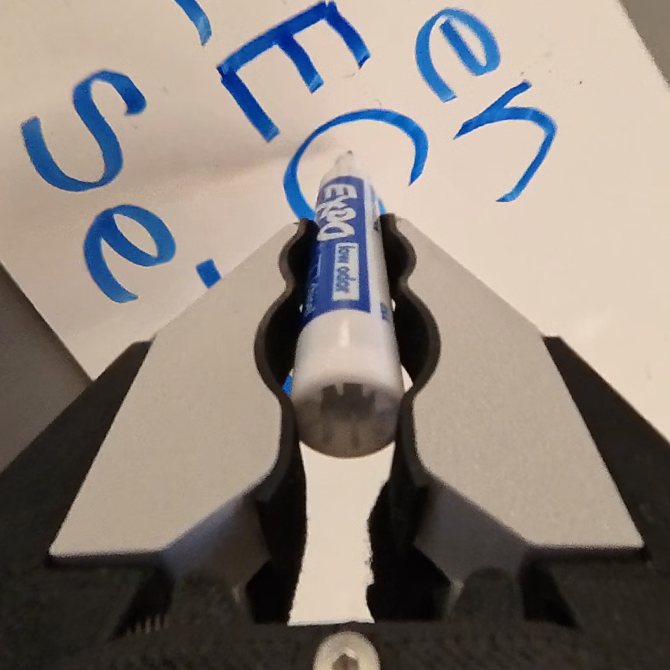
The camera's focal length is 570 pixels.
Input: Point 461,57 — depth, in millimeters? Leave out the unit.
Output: 191
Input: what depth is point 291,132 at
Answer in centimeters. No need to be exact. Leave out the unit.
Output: 19
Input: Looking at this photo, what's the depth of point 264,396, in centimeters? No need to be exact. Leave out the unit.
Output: 9
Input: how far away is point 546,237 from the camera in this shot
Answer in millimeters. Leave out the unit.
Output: 205
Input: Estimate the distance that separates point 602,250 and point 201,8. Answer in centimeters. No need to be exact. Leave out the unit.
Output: 17
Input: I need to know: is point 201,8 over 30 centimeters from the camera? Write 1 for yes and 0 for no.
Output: 0
